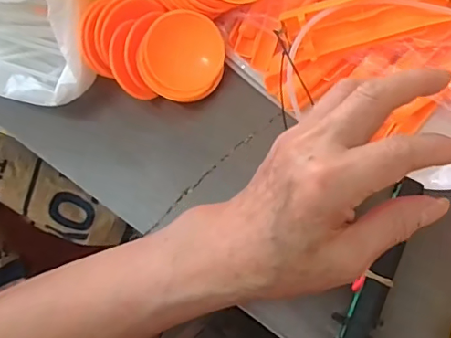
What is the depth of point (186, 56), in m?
0.349
